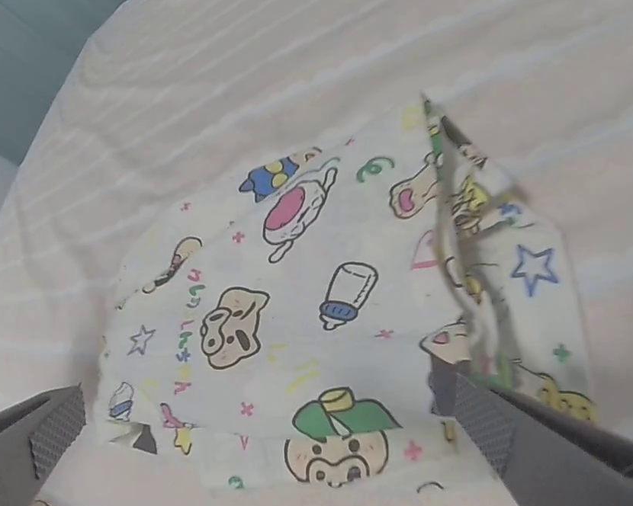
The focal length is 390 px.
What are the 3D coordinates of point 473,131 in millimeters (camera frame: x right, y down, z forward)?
(104, -76, 243)

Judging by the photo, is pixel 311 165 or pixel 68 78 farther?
pixel 68 78

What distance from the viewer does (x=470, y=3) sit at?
11.11 inches

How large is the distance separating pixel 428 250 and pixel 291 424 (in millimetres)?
100

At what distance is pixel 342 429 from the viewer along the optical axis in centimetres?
16.6

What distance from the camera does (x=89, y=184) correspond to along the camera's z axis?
544 mm

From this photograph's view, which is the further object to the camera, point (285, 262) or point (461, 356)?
point (285, 262)

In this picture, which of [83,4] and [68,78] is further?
[83,4]

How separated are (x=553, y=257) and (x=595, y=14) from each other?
0.184 metres

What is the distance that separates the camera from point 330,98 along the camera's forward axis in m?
0.325

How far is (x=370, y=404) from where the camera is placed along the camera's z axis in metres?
0.158

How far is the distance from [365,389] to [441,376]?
3.2 cm

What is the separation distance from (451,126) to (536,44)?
0.089 metres

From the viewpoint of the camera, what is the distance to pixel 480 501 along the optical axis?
16.1 centimetres

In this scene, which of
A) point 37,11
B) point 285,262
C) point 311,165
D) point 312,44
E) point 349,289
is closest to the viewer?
point 349,289

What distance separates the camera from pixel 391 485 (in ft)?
0.545

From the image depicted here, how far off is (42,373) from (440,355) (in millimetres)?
446

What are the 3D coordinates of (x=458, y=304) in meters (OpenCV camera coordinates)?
(0.062, 0.023, 0.172)

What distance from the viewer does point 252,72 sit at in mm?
411

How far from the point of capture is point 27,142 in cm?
191.8

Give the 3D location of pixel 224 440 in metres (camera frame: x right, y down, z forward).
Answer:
(-0.050, 0.110, 0.217)

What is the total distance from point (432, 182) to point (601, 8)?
7.73 inches

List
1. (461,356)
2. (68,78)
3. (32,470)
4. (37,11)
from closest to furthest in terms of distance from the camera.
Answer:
(32,470) → (461,356) → (68,78) → (37,11)
